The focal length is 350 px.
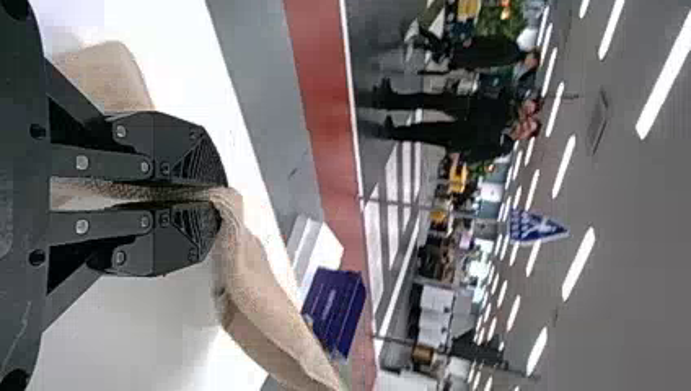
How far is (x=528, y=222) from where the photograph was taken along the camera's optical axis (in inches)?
126.23

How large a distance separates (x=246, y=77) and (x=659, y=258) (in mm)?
3569

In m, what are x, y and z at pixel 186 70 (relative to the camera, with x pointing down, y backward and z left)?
(-0.170, -0.483, 0.219)

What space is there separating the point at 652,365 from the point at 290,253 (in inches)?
122.49

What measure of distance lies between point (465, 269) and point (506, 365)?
425.7cm

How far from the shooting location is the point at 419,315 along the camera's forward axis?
28.511 ft

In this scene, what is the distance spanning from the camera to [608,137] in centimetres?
436.7

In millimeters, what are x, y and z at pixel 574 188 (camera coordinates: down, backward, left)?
(-89, -5337, -3486)

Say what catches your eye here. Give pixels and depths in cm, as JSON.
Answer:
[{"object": "dark blue box", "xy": [336, 313], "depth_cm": 228.2}]

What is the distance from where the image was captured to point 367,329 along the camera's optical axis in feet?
16.730

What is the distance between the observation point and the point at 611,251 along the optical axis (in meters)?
3.840

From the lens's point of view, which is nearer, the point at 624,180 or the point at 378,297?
the point at 624,180

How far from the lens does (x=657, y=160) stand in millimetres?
3181

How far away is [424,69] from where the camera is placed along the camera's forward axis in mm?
6107

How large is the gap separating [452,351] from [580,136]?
3.796 m

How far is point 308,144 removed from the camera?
2.618 m

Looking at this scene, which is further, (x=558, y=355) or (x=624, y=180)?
(x=558, y=355)

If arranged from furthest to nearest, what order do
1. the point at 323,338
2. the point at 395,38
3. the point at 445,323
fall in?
the point at 445,323
the point at 395,38
the point at 323,338
